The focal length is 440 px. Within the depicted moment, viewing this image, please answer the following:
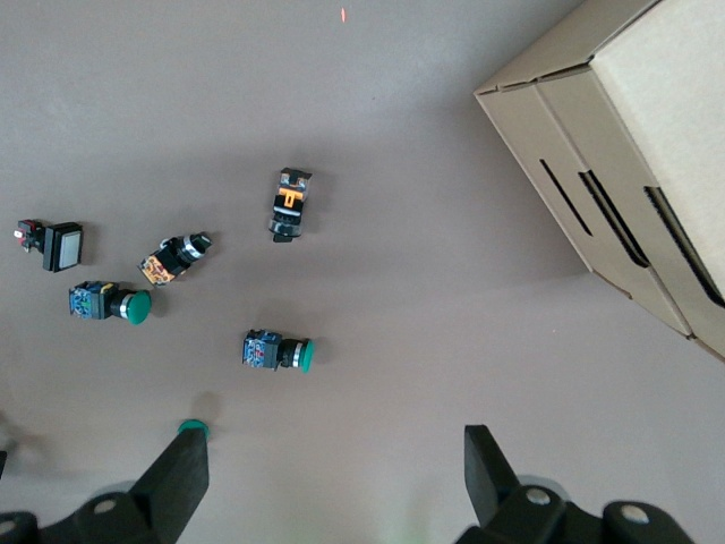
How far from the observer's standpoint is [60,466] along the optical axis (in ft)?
1.963

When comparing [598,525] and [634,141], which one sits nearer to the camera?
[598,525]

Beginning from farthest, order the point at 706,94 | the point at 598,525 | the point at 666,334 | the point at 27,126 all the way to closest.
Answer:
the point at 666,334 → the point at 27,126 → the point at 706,94 → the point at 598,525

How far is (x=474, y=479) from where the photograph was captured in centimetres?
13.7

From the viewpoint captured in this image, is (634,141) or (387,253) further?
(387,253)

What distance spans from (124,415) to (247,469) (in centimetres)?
17.7

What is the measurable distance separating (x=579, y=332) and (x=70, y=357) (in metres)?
0.624

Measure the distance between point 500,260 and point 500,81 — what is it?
204 millimetres

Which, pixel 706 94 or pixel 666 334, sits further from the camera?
pixel 666 334

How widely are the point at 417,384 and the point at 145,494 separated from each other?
1.506ft

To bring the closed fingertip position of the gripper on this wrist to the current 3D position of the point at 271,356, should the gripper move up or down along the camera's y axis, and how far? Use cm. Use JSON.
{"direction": "down", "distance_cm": 3.6}

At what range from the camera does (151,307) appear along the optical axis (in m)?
0.517

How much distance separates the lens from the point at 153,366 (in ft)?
1.784

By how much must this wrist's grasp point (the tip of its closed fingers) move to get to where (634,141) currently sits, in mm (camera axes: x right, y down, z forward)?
(144, -125, 51)

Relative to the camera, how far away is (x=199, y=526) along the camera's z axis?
63.1cm

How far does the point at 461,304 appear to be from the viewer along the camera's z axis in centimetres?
51.1

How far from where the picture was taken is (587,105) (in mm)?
232

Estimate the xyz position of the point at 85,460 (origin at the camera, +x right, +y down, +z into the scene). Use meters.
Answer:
(-0.383, 0.256, 0.595)

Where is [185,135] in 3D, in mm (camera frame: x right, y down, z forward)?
(-187, -144, 452)

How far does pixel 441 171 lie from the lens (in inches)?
18.16

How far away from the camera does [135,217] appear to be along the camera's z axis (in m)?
0.481

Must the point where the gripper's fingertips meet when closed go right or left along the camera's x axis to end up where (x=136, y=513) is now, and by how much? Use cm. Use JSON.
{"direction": "left", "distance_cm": 4.2}

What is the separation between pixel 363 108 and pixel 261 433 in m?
0.422

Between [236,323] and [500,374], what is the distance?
0.328 meters

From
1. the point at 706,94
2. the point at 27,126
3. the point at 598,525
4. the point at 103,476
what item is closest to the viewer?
the point at 598,525

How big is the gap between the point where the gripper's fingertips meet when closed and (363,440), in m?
0.443

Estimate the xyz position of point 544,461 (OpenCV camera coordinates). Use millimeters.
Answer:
(241, 253, 585)
